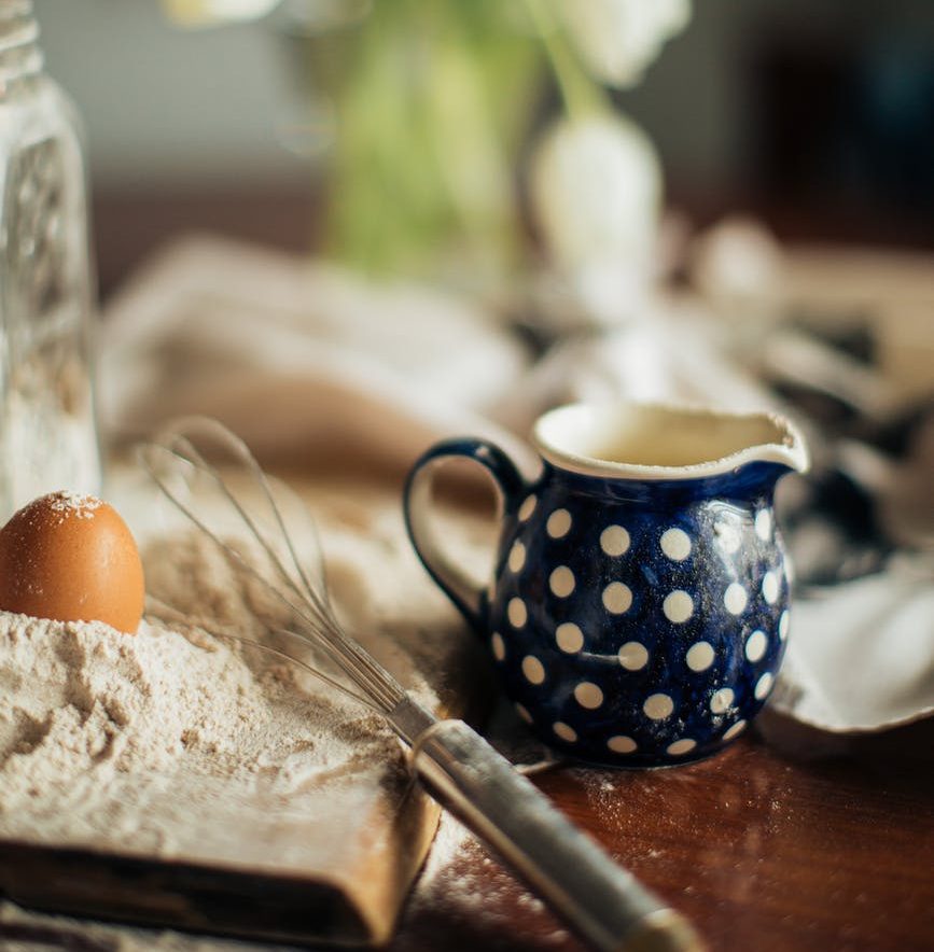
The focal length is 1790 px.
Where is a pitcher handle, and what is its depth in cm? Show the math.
Location: (424, 528)
Edge pixels: (461, 614), (463, 439)
Size in pixels = sqrt((463 - 461)^2 + (614 - 439)^2) = 175 px
Actual size: about 4.7 cm
Distance = focal length * actual size / size in pixels = 1790 * 4.7 / 175 = 48.1 cm
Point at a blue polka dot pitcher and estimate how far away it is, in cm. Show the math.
Location: (630, 575)
Edge pixels: (621, 404), (643, 766)
Size in pixels = sqrt((643 - 621)^2 + (766 - 404)^2) = 363 px
Actual size: about 8.9 cm
Distance = focal length * actual size / size in pixels = 1790 * 8.9 / 363 = 43.9 cm
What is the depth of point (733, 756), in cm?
46.1
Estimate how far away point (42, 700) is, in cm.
43.4
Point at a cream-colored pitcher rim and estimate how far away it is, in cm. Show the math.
Location: (674, 425)
Edge pixels: (532, 436), (804, 443)
Size in pixels = sqrt((804 - 532)^2 + (443 - 436)^2) = 272 px
Actual size: about 7.2 cm
Distance = focal length * actual size / size in pixels = 1790 * 7.2 / 272 = 47.4 cm
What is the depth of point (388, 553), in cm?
55.1
